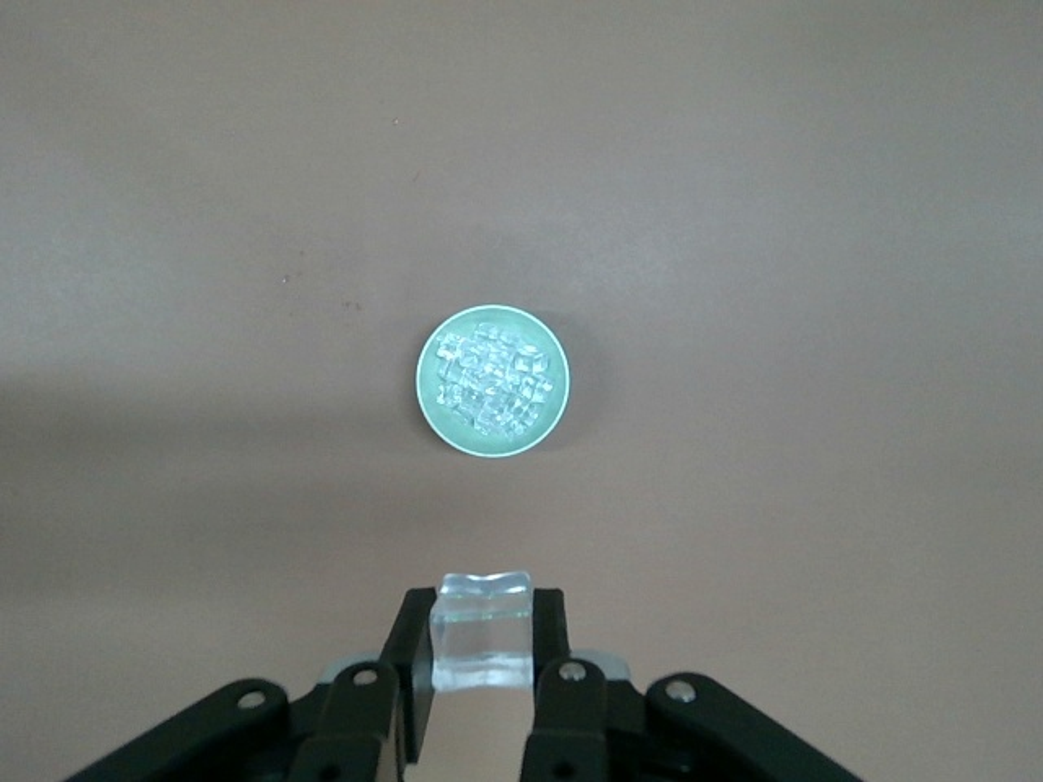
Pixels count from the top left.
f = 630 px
Need the farther of the ice cube at (484, 628) and the green bowl at (491, 388) from the camera. Answer in a sentence. The green bowl is deeper.
is the green bowl at (491, 388) thinner than 8.5 cm across nope
Judging from the image, how far is the green bowl at (491, 388) from the ice cube at (484, 628) in centimetres? Answer in a sentence. The distance is about 44.0 cm.
